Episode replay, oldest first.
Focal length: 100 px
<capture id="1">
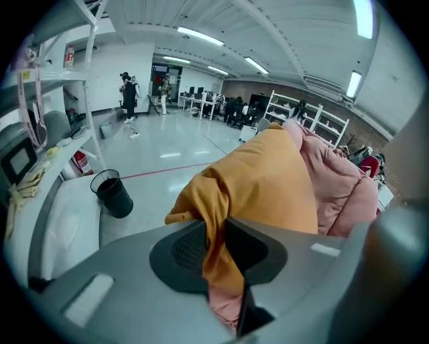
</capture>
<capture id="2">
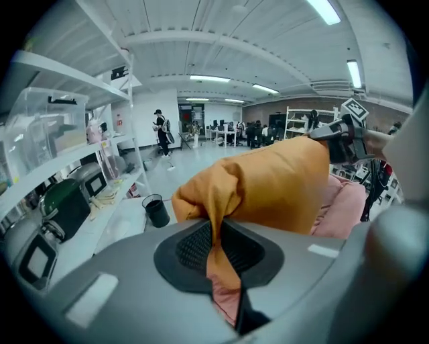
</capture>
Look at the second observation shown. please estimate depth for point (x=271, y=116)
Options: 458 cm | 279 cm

458 cm

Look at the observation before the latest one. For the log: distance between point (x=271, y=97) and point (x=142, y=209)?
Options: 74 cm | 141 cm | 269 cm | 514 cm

514 cm

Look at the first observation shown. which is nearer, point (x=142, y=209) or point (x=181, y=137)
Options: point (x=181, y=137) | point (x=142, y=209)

point (x=142, y=209)

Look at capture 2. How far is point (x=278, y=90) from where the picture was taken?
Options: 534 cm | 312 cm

312 cm

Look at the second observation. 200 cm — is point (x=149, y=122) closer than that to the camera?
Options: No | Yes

No

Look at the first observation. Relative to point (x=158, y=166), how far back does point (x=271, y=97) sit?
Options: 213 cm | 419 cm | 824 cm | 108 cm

213 cm

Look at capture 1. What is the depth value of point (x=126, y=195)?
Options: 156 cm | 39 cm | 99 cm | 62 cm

62 cm

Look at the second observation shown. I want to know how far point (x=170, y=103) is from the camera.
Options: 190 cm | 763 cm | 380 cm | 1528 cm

380 cm

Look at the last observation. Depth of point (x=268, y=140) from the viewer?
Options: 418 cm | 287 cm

418 cm

